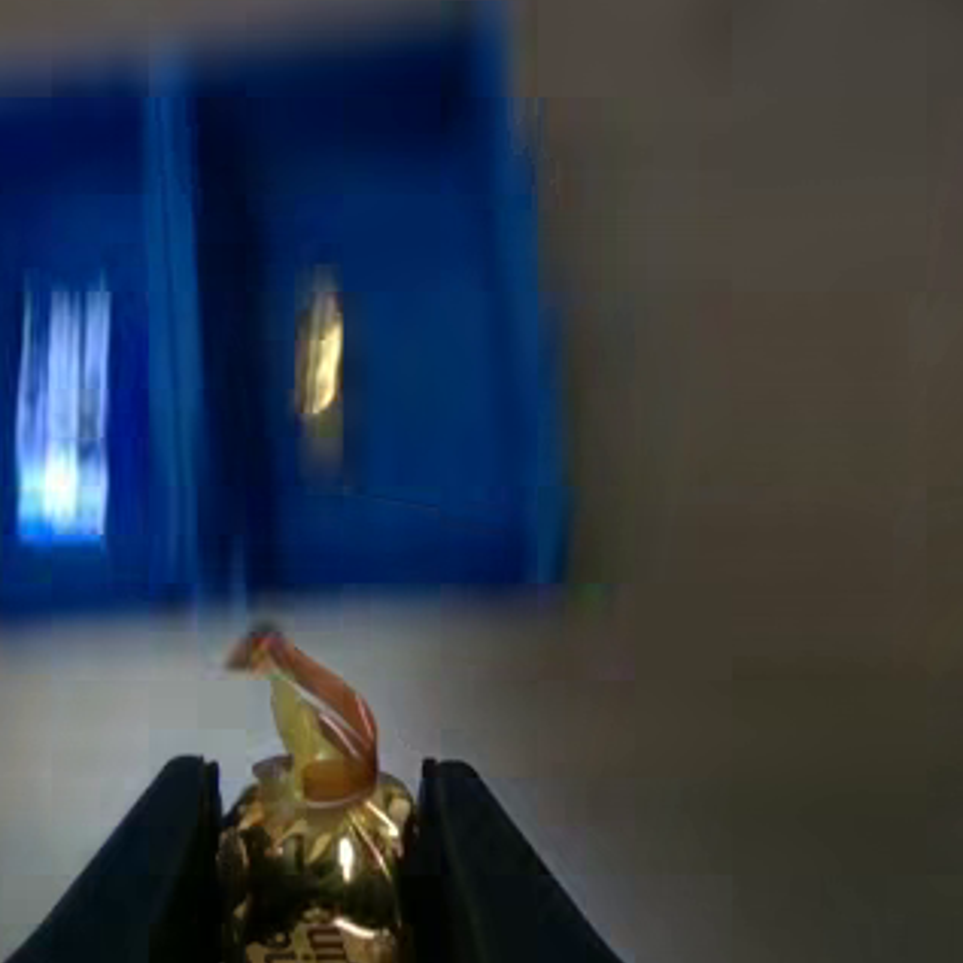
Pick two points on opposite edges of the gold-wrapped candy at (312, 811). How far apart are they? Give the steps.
Actual size ≈ 1.5 cm
Endpoints: (228, 813), (410, 809)
Size in the image = √((410 − 228)² + (813 − 809)²) = 182 px
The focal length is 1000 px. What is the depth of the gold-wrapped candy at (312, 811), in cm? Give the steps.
Depth = focal length × actual size ÷ size in the image = 1000 × 1.5 ÷ 182 = 8.2 cm
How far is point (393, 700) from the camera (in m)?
0.318
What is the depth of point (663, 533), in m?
0.321
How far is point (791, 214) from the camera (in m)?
0.339
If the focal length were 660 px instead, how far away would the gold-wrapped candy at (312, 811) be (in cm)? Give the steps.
Depth = focal length × actual size ÷ size in the image = 660 × 1.5 ÷ 182 = 5.4 cm
